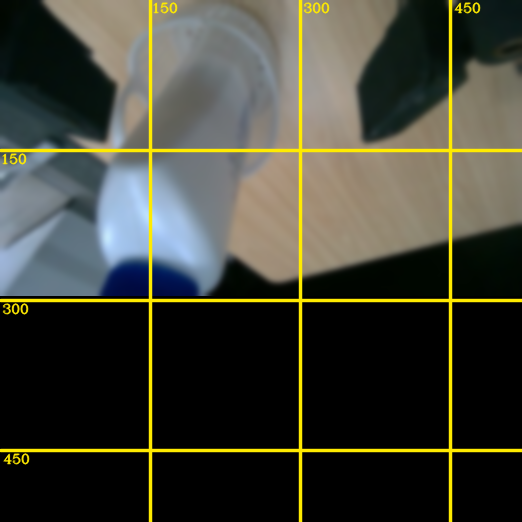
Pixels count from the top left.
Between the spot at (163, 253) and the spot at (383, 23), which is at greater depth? the spot at (383, 23)
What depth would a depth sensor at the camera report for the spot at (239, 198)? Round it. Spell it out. forty centimetres
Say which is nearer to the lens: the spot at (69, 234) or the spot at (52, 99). the spot at (52, 99)
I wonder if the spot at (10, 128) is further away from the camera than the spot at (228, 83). yes
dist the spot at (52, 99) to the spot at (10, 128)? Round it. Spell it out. one hundred forty-five centimetres
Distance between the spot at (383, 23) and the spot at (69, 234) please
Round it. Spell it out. one hundred fifty-seven centimetres
